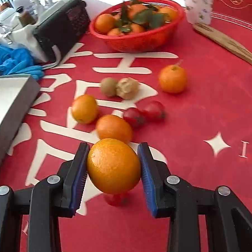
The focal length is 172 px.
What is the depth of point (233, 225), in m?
0.041
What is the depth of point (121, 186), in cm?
9.1
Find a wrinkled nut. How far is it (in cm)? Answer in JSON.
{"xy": [127, 87], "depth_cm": 20.7}
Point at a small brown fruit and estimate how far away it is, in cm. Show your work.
Position in the image: (108, 86)
Opposite edges: (107, 97), (109, 77)
Size in the image = √((109 - 107)² + (97 - 77)²) = 20 px
True size ≈ 2.7 cm
Depth = focal length × true size / size in the image = 172 × 2.7 / 20 = 23.2 cm
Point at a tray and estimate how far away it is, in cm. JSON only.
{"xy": [1, 87], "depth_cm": 35.5}
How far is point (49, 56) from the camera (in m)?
0.326
